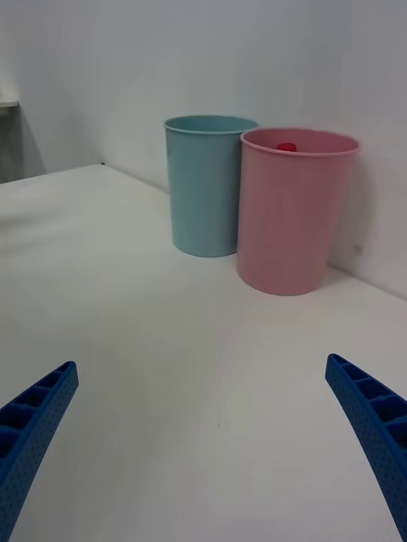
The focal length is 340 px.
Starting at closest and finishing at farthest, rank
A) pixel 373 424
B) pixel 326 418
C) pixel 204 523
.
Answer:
pixel 373 424
pixel 204 523
pixel 326 418

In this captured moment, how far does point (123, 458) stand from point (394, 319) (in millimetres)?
410

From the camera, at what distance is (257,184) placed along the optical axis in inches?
17.97

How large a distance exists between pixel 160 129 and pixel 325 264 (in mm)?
547

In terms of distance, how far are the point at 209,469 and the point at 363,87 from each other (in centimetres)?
52.1

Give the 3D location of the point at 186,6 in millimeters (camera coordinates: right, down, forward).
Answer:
(-25, -514, 632)

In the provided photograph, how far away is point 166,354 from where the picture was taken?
0.426 metres

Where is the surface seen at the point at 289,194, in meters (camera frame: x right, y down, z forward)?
(0.117, -0.104, 0.436)

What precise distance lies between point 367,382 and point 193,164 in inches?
18.22

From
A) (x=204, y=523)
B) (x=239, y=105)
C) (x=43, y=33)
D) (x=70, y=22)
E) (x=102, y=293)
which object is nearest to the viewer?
(x=204, y=523)

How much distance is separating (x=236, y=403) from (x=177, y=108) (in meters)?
0.657

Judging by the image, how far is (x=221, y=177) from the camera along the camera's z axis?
0.537 m

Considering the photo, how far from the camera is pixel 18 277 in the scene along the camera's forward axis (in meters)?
0.564

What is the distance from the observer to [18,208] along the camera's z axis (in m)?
0.802

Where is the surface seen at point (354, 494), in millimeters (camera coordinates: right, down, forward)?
(137, 196, 291)

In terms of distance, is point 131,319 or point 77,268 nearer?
point 131,319

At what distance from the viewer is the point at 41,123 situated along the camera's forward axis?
1.423 m

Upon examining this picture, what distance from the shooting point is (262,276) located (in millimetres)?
523

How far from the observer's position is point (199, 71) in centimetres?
66.9

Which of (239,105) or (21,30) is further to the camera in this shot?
(21,30)

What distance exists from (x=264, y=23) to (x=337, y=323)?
0.489m

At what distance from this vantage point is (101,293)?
0.528 metres

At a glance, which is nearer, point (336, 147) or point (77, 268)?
point (336, 147)
